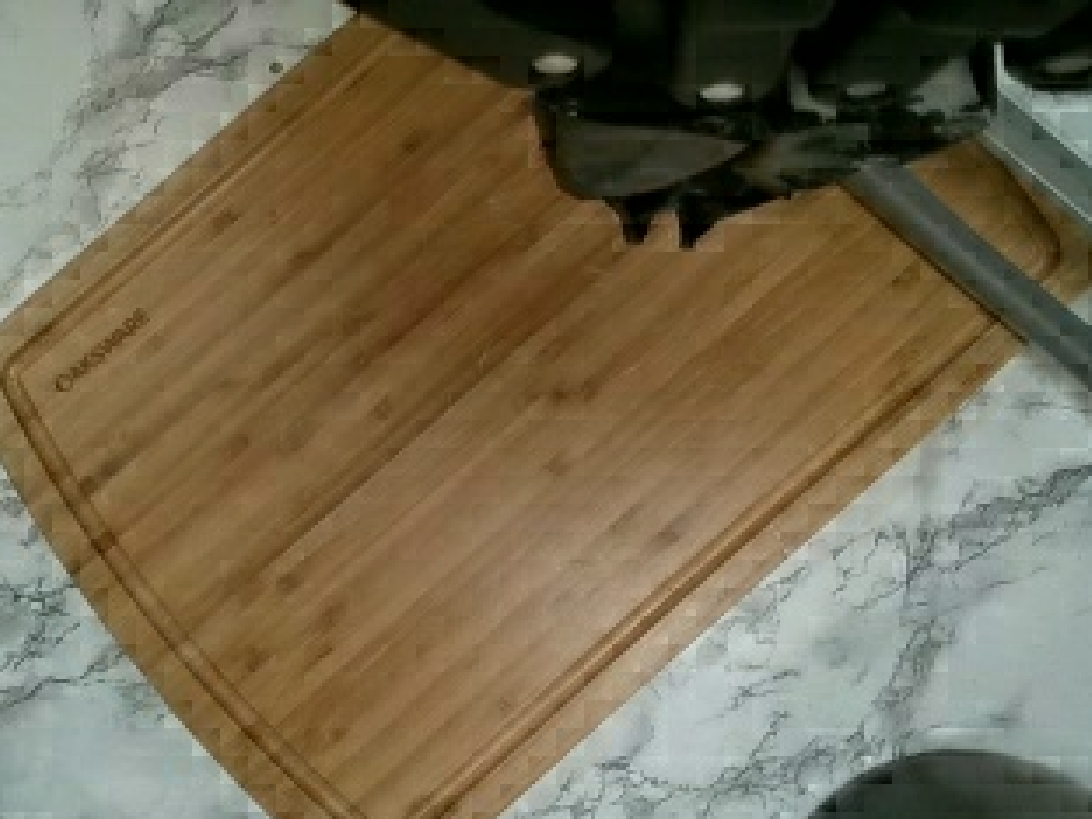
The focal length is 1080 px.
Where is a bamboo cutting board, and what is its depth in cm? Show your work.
Pixel: (505, 474)
Endpoints: (238, 121), (693, 639)
Span in the image = √((693 - 238)² + (639 - 121)²) = 689 px
True span ≈ 29.5 cm
Depth = focal length · true span / span in the image = 1080 · 29.5 / 689 = 46.2 cm
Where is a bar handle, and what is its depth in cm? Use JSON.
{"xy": [1009, 299], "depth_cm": 41.9}
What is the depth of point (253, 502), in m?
0.45
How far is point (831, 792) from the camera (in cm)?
43.6
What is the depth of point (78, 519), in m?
0.46
